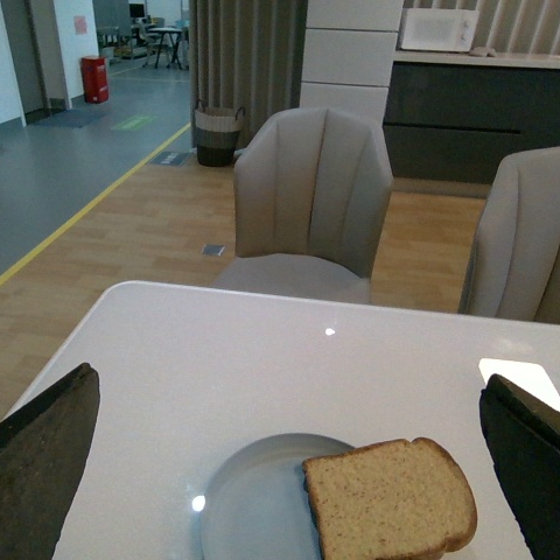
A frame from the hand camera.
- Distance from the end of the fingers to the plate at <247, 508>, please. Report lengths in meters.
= 0.397
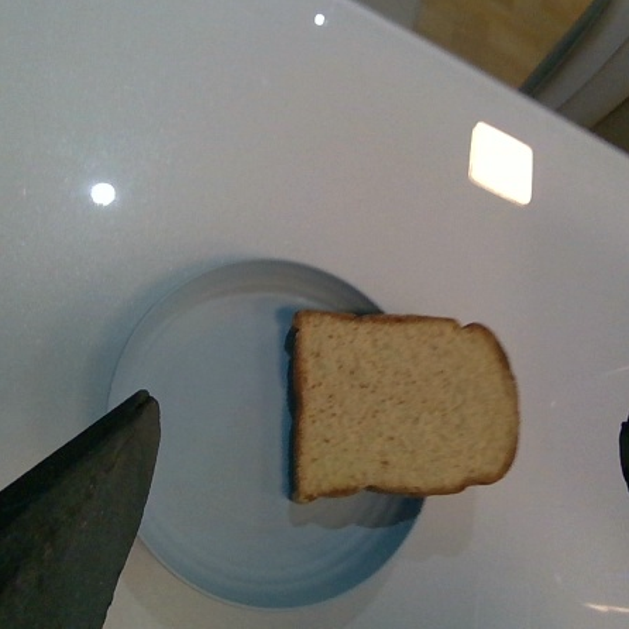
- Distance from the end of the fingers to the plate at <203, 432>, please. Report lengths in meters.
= 0.244
